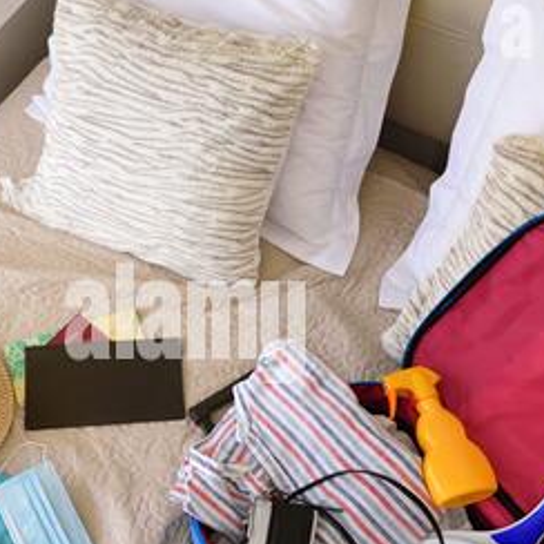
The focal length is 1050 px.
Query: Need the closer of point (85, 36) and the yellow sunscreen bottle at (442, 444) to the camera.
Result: Of the yellow sunscreen bottle at (442, 444) and point (85, 36), the one nearer the lens is the yellow sunscreen bottle at (442, 444).
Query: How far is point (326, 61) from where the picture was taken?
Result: Point (326, 61) appears at a camera distance of 152 centimeters.
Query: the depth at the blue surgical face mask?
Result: The blue surgical face mask sits 141 centimeters from the camera.
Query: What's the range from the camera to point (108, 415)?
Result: The z-distance from the camera to point (108, 415) is 153 centimeters.
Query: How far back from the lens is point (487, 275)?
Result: Point (487, 275) is at a depth of 138 centimeters.
